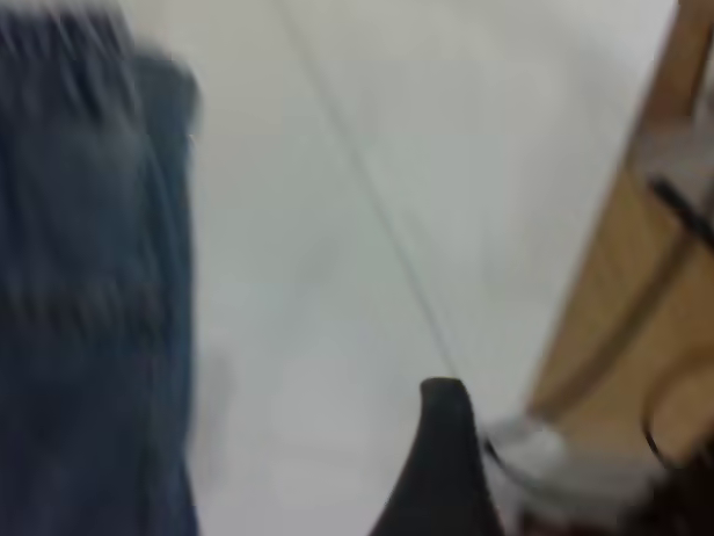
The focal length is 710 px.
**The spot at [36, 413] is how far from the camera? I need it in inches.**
12.2

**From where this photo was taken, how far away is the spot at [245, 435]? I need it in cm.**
33.9

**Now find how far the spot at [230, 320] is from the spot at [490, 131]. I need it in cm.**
21.8

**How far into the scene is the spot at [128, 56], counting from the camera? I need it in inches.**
13.4

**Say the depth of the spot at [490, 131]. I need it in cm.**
45.7

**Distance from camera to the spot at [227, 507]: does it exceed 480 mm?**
no

